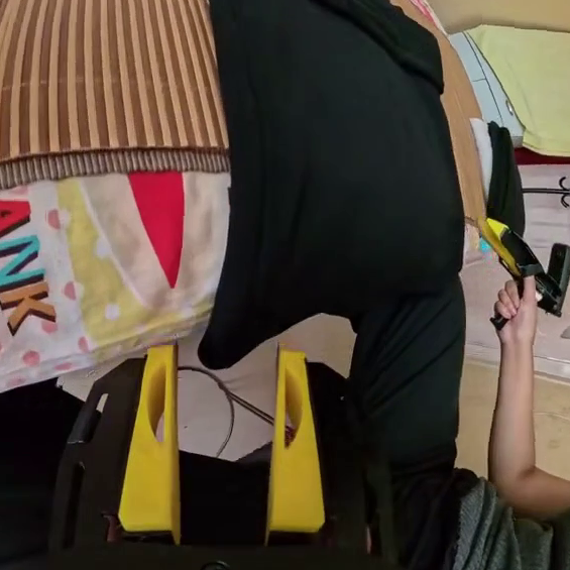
**Let me know the depth of the point at x=179, y=180. Round it.**
0.18 meters

**How far into the scene is the point at x=112, y=228, counting from the camera? Round it.**
0.16 meters

**Identify whichever of the point at x=33, y=205 and the point at x=231, y=176 lies farther from the camera.**
the point at x=231, y=176

**What's the distance from my viewpoint to the point at x=74, y=336? Round it.**
0.16 meters

**Depth reading at the point at x=94, y=163? Round it.**
0.14 meters

**Estimate the distance that separates the point at x=74, y=336 and the point at x=112, y=228. Round it.**
0.08 meters

**What is the distance between the camera and the point at x=81, y=253? Round it.**
0.14 meters

**What is the distance between the point at x=33, y=205 and the point at x=179, y=180, measured point to point? Round it.**
0.09 meters

